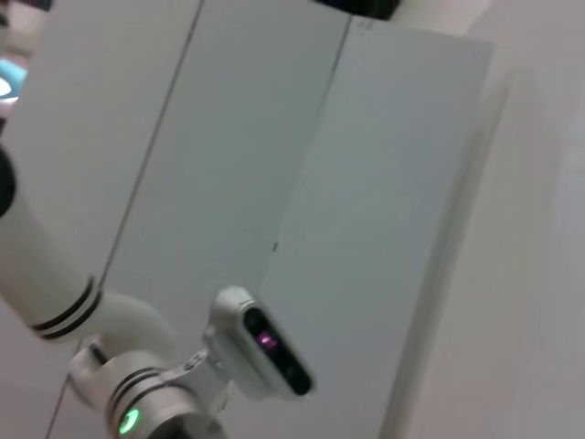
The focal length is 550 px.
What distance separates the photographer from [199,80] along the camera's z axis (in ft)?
4.407

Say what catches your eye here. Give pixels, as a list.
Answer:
- white arm segment (138, 367)

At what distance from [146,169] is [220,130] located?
201 millimetres

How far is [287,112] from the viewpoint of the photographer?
134.7cm

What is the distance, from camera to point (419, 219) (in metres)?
1.246

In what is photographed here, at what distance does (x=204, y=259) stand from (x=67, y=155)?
40.5cm

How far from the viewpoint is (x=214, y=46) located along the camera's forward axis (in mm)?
1346

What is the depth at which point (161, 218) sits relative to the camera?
4.398ft

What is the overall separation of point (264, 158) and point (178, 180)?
8.45 inches

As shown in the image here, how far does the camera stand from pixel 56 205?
1.315 m

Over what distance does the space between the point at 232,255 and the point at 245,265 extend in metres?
0.040

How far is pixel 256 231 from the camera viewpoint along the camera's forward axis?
4.452 feet

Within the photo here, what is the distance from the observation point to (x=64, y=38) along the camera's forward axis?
1.318 metres

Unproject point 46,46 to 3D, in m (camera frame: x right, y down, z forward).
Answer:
(-0.593, -0.412, 1.313)

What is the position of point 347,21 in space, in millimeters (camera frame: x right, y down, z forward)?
(118, -478, 1331)
